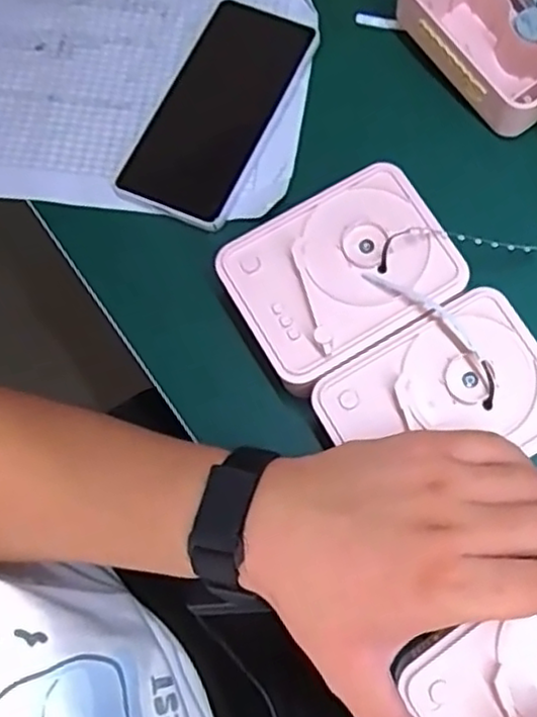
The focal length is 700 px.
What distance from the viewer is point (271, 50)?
18.98 inches

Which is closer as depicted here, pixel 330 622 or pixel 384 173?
pixel 330 622

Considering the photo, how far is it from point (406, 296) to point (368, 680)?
19.9 centimetres

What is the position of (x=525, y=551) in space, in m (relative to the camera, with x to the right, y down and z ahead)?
(0.117, 0.088, 0.301)

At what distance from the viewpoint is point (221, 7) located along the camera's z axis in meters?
0.50

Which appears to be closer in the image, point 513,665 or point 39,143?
point 513,665

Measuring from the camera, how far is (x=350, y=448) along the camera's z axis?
0.35 meters

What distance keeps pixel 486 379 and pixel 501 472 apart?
0.209 feet

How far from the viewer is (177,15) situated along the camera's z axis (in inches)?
20.04

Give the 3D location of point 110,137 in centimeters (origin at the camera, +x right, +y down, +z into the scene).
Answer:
(-10.0, -14.7, 49.0)

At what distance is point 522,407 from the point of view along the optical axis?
0.36 m

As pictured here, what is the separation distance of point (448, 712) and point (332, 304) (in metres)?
0.22

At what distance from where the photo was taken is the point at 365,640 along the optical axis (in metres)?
0.32

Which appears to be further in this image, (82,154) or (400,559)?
(82,154)

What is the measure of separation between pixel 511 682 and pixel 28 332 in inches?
39.76

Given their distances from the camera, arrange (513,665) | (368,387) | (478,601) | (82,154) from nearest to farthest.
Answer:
(478,601)
(513,665)
(368,387)
(82,154)

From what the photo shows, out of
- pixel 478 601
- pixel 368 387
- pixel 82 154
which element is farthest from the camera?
pixel 82 154

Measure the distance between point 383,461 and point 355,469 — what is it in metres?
0.01

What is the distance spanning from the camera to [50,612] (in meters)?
0.39

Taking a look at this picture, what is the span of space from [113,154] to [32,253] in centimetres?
69.2

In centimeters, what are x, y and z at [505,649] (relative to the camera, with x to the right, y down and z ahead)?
(11.8, 14.4, 32.9)

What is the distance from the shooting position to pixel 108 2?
1.694 ft

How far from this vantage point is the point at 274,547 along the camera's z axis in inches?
12.69
